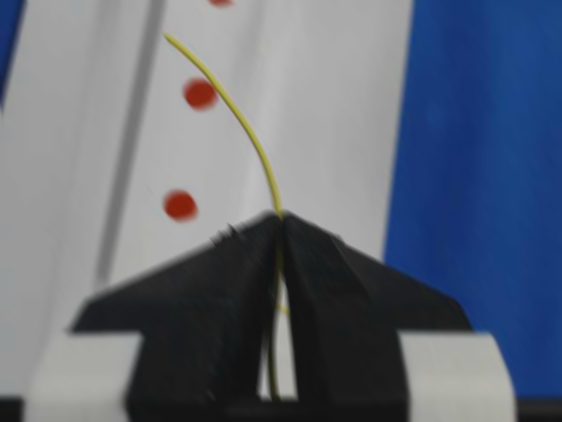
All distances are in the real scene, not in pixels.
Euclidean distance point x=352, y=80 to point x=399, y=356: 28 cm
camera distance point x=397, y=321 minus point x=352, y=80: -25 cm
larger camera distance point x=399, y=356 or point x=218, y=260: Point x=218, y=260
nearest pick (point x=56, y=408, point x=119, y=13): Point x=56, y=408
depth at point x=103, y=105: 32 cm
